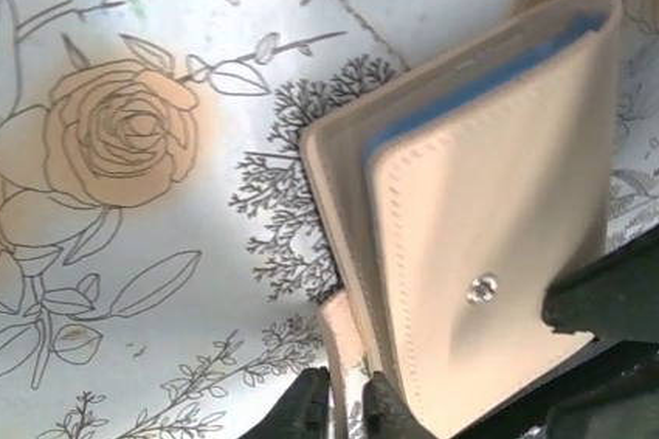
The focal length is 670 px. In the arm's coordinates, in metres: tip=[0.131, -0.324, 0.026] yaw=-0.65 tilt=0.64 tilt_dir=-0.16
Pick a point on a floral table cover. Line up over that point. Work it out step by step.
Floral table cover: pixel (13, 269)
Spot straight below the gripper: (303, 342)
Gap right in the picture ≈ -0.056 m
Gap up in the picture ≈ 0.039 m
Picture right, in the arm's axes = (cos(yaw), sin(yaw)) = (cos(-0.65), sin(-0.65)) = (0.796, -0.605)
Picture up, in the arm's axes = (-sin(yaw), cos(yaw)) = (0.605, 0.796)
Move = gap right × picture right + gap up × picture up = -0.056 × (0.796, -0.605) + 0.039 × (0.605, 0.796) = (-0.021, 0.065) m
Goal = tip + move = (0.131, -0.324) + (-0.021, 0.065) = (0.110, -0.259) m
Distance to move = √((-0.021)² + 0.065²) = 0.068 m
Already lined up (within 0.02 m)? 0.068 ≥ 0.02, so no
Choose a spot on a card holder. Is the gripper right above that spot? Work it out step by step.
Card holder: pixel (456, 163)
Spot straight below the gripper: (303, 342)
Gap right in the picture ≈ 0.026 m
Gap up in the picture ≈ 0.046 m
Picture right, in the arm's axes = (cos(yaw), sin(yaw)) = (cos(-0.65), sin(-0.65)) = (0.796, -0.605)
Picture up, in the arm's axes = (-sin(yaw), cos(yaw)) = (0.605, 0.796)
Move = gap right × picture right + gap up × picture up = 0.026 × (0.796, -0.605) + 0.046 × (0.605, 0.796) = (0.049, 0.021) m
Goal = tip + move = (0.131, -0.324) + (0.049, 0.021) = (0.180, -0.303) m
Distance to move = √(0.049² + 0.021²) = 0.053 m
Lined up (within 0.02 m)? 0.053 ≥ 0.02, so no
